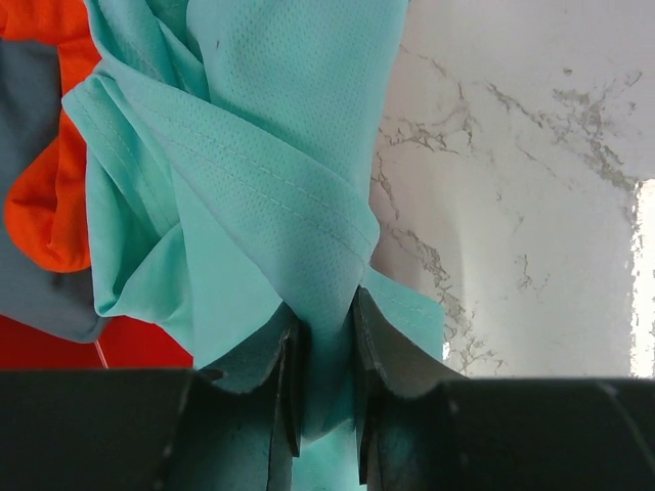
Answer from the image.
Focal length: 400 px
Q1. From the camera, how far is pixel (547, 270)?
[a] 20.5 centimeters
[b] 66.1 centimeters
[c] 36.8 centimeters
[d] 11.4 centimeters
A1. a

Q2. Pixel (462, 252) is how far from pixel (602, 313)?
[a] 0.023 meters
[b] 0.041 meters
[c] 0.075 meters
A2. c

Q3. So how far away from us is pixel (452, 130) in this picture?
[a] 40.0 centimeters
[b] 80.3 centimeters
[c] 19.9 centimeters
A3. c

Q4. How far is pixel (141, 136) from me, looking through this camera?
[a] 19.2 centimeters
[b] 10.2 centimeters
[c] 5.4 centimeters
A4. a

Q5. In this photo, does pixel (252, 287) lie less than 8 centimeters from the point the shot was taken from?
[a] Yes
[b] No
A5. b

